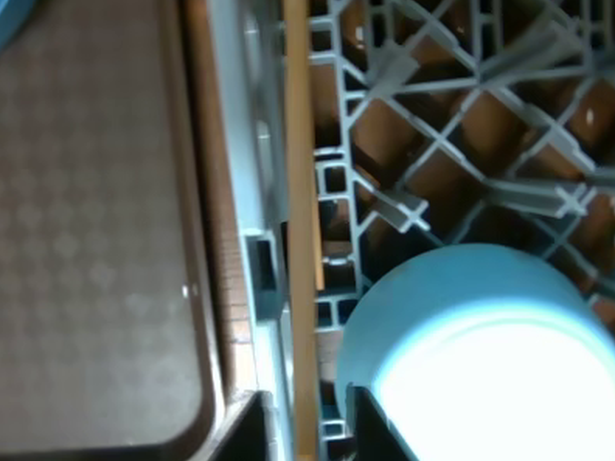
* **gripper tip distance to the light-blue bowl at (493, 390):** 10.4 centimeters
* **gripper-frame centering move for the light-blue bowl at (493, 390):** right by 6.6 centimeters and down by 4.6 centimeters
